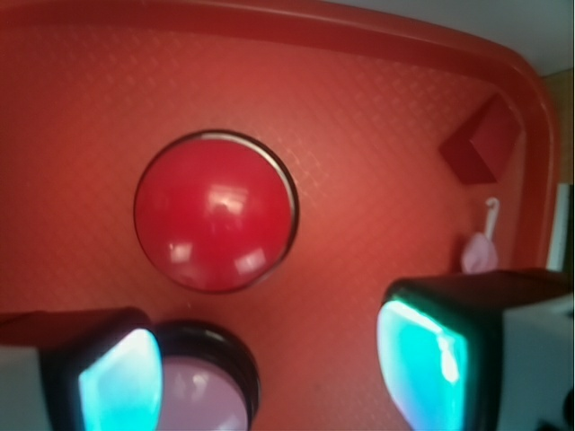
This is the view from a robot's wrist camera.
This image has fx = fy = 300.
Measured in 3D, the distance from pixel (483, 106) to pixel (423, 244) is 9.3 centimeters.
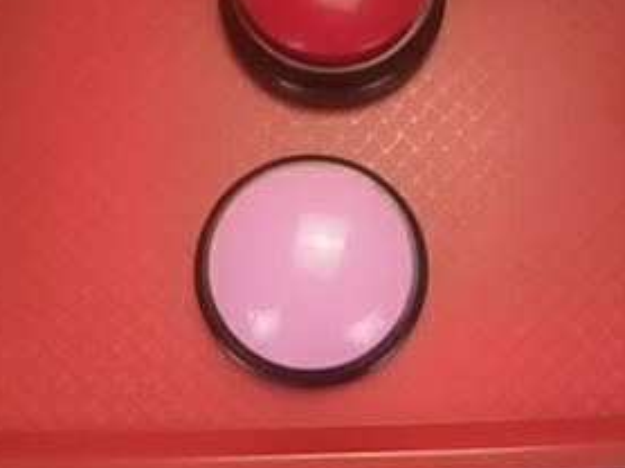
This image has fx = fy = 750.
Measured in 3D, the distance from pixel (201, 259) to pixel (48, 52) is 11.0 centimeters.
